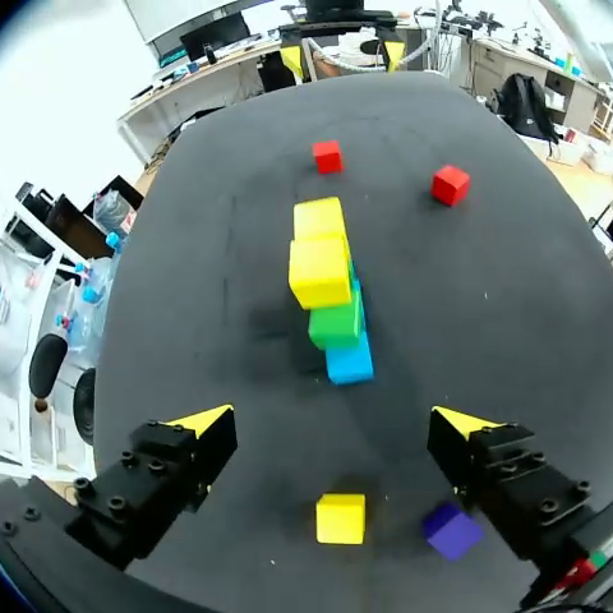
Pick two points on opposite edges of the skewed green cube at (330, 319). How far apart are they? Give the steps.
True span ≈ 3.2 cm
Edge pixels: (309, 320), (361, 318)
Span in pixels = √((361 − 309)² + (320 − 318)²) = 52 px
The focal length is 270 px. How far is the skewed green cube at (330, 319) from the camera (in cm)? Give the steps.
Distance = focal length × true span ÷ span in pixels = 270 × 3.2 ÷ 52 = 16.6 cm
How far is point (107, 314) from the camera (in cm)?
28.3
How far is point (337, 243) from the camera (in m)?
0.15
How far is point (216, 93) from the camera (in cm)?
200.4
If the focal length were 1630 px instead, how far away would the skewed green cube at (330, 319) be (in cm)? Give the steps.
Distance = focal length × true span ÷ span in pixels = 1630 × 3.2 ÷ 52 = 100.3 cm
